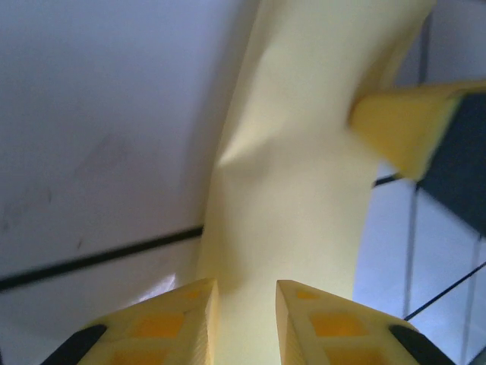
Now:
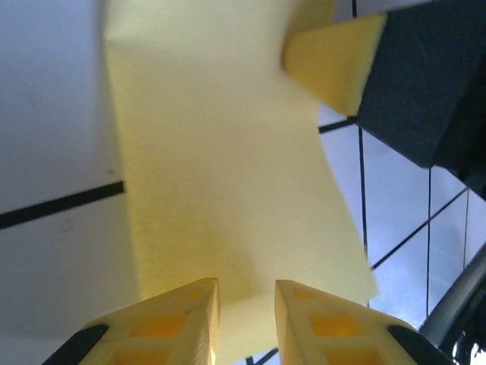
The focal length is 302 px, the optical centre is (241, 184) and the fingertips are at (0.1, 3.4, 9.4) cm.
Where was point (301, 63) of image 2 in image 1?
[368, 121]
